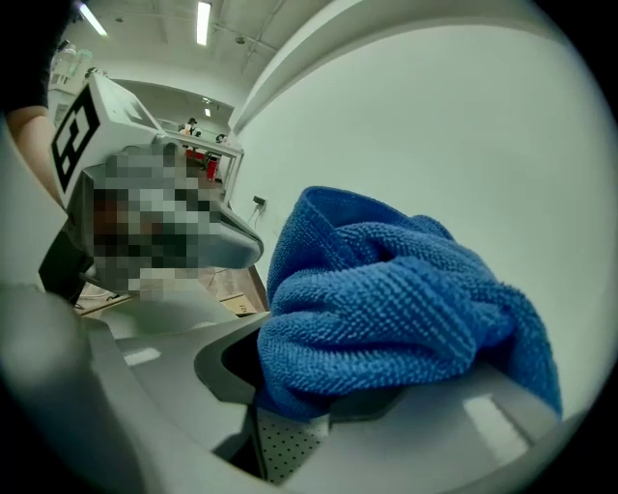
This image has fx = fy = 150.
**Depth reading at the point at (407, 153) (inches)? Just the number.**
10.2

**Which is the closer of the two, the point at (341, 120) or the point at (277, 127)?**
point at (341, 120)

**I'd like the distance from the camera to the point at (298, 125). I need it in inches. Just the number.**
24.8

**The point at (298, 125) and the point at (341, 120): distance (inches)? Just the number.**
12.7

**Depth to the point at (317, 151), please. I need it in inches. Just the number.**
19.3

**does the point at (366, 193) sit further than 6 inches away from the lens
Return a boolean.**
True

**Compute the depth of the point at (388, 167) in camera coordinates. I need it in inches. Just the number.**
11.5

**Work out how far the point at (366, 193) is from the point at (277, 127). I need it in inches. Just the number.**
37.4

